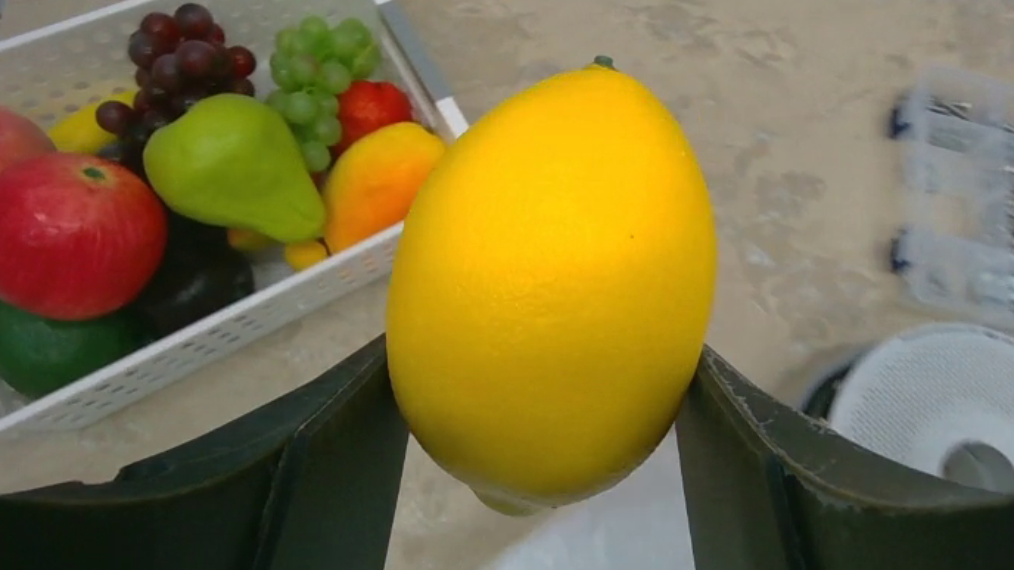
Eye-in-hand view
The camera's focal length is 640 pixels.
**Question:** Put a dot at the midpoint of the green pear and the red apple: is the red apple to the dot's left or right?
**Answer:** left

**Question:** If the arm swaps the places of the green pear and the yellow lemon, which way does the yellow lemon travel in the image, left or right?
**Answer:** left

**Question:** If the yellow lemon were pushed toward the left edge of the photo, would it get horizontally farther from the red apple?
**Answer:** no

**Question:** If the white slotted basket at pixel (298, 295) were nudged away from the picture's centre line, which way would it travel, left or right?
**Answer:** left

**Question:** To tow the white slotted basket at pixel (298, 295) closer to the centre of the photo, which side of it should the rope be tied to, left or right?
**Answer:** right

